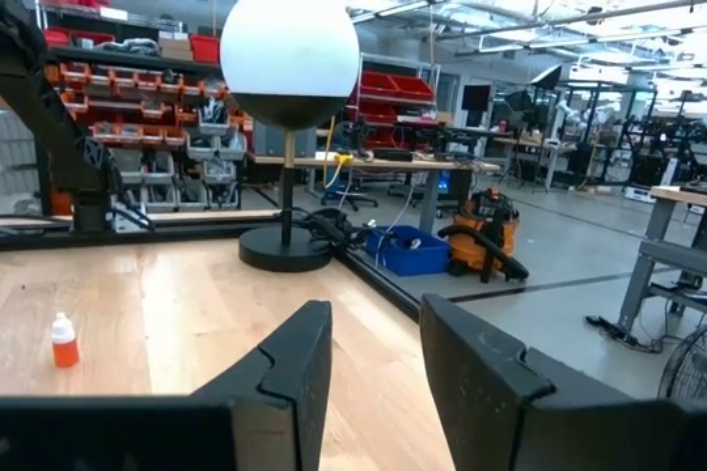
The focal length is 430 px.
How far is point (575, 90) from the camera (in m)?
5.207
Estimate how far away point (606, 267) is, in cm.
327.7
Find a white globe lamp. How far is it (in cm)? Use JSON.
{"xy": [288, 39], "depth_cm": 54.7}
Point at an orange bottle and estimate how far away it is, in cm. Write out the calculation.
Pixel: (64, 339)
Edges: (61, 312), (67, 367)
Span in pixels = √((67 - 61)² + (367 - 312)²) = 55 px
True span ≈ 5.0 cm
Distance = focal length · true span / span in pixels = 430 · 5.0 / 55 = 39.1 cm
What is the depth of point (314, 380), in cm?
7.3
